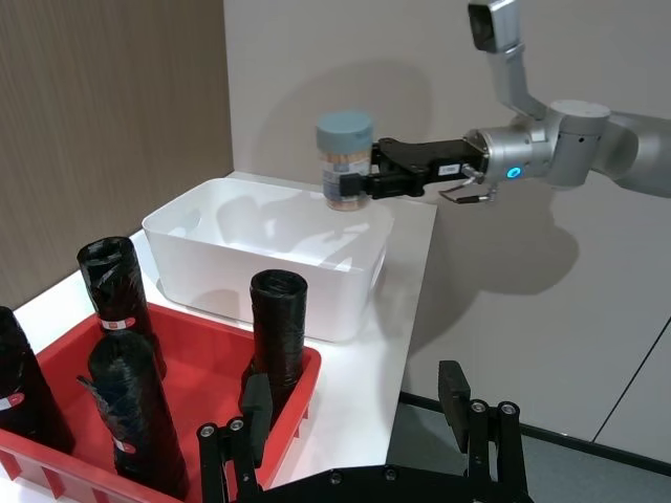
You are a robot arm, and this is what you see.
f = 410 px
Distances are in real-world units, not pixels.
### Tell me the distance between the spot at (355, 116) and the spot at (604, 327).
92.7 cm

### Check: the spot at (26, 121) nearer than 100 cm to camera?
yes

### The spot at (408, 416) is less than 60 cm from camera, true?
no

